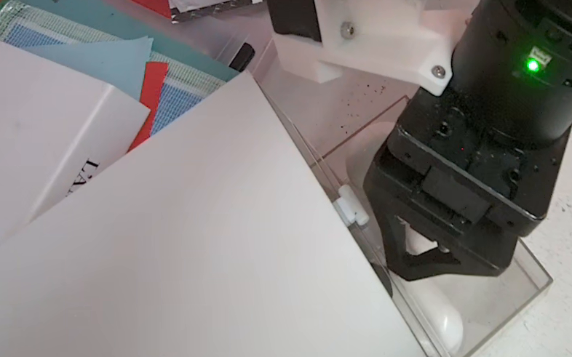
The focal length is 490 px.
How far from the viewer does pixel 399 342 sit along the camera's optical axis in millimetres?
181

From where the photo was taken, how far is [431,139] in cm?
18.5

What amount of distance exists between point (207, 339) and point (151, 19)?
1.037 ft

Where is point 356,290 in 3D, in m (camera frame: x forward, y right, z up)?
(0.195, 0.028, -0.040)

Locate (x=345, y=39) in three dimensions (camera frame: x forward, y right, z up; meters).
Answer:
(0.202, 0.025, 0.054)

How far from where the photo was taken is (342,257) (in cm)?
20.2

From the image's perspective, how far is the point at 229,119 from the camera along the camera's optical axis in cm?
24.6

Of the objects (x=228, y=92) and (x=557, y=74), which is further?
(x=228, y=92)

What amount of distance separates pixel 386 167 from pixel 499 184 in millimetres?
49

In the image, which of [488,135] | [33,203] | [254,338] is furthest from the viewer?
[33,203]

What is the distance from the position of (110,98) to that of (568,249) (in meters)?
0.324

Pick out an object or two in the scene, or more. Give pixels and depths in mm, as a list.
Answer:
- drawer cabinet [165, 274]: 231 mm

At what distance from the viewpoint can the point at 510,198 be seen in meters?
0.177

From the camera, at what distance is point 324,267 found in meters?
0.203

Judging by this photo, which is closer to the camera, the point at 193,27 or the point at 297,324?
the point at 297,324

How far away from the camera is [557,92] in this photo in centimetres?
15.6

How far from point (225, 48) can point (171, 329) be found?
0.253m

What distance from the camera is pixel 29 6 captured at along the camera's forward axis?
1.620 feet
